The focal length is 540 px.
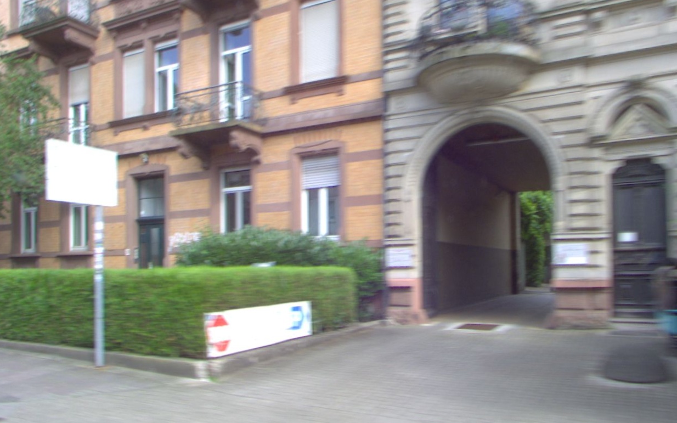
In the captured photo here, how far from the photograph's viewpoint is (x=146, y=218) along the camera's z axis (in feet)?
51.8

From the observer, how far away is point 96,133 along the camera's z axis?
16859 millimetres

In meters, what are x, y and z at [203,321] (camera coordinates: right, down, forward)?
(-1.70, 1.34, 6.77)

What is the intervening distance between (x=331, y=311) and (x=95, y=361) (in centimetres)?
387

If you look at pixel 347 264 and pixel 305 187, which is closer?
pixel 347 264

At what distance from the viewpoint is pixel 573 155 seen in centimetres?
1001

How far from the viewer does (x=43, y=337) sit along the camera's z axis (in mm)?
8741

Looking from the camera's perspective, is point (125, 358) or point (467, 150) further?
point (467, 150)

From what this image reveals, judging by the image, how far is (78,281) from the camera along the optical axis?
8095 mm

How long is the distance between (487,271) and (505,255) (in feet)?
10.7

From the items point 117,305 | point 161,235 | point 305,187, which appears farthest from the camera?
point 161,235

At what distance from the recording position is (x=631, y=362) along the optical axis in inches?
231

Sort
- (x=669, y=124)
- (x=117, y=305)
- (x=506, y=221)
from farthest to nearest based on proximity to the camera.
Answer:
1. (x=506, y=221)
2. (x=669, y=124)
3. (x=117, y=305)

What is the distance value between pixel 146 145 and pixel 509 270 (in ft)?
47.9

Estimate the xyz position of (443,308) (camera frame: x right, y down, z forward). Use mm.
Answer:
(2822, 2501, 14211)

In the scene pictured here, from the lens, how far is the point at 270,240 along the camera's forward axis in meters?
11.7

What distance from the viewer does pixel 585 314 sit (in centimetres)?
960

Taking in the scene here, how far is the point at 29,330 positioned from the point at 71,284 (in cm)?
149

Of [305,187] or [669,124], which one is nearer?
[669,124]

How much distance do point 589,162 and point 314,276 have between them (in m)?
5.52

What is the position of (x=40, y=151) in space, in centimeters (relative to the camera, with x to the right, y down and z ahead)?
(-806, -156, 1504)

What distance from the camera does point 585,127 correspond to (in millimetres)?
9978

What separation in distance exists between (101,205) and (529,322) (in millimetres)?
8394
